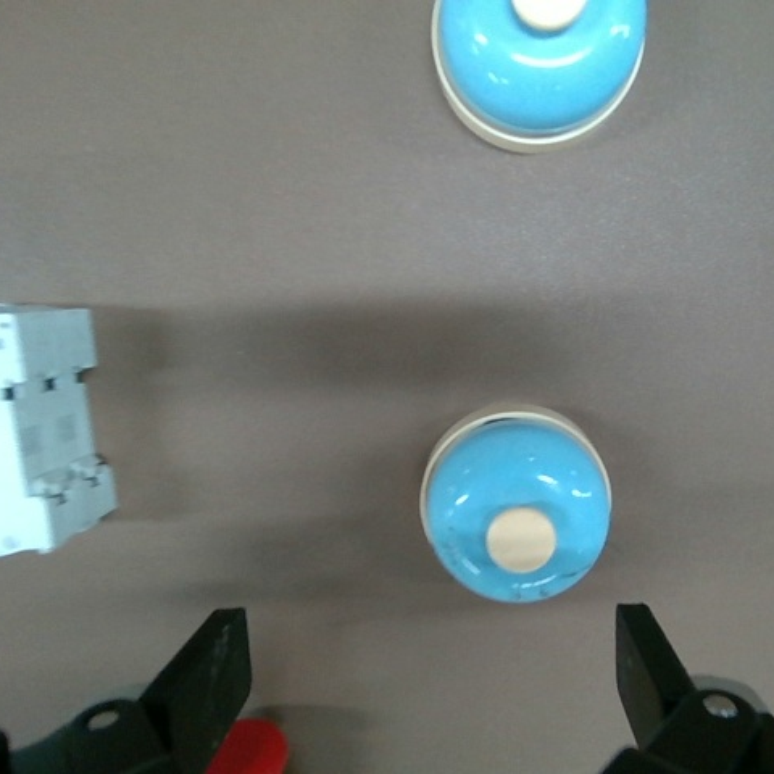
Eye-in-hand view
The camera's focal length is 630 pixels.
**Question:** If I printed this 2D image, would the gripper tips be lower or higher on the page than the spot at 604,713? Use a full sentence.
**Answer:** The gripper tips are higher in the 2D image.

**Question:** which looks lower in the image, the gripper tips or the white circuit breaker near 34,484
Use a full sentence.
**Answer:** The gripper tips are lower in the image.

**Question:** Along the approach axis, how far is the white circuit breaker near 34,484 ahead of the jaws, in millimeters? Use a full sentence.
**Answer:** Along the gripper's pointing direction, the white circuit breaker near 34,484 lies ahead of the fingertips by 31 mm.

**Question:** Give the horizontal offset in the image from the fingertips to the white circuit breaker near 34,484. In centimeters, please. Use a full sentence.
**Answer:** Lining my fingers up with the white circuit breaker near 34,484 takes a sideways move of 12.4 cm to the left.

